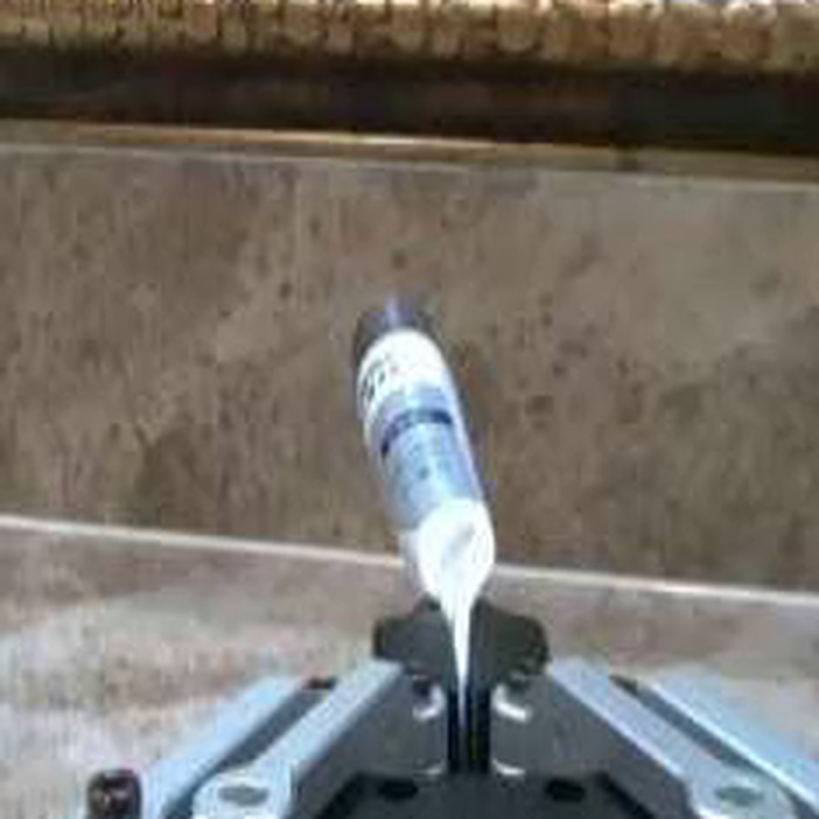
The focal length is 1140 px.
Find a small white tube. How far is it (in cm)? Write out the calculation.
Location: (421, 432)
Opposite edges: (386, 501), (478, 478)
Size in the image = √((478 - 386)² + (501 - 478)²) = 95 px
Actual size ≈ 1.9 cm
Distance from the camera = focal length · actual size / size in the image = 1140 · 1.9 / 95 = 22.8 cm
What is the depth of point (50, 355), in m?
0.470
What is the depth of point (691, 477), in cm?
44.1
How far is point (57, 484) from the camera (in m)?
0.479
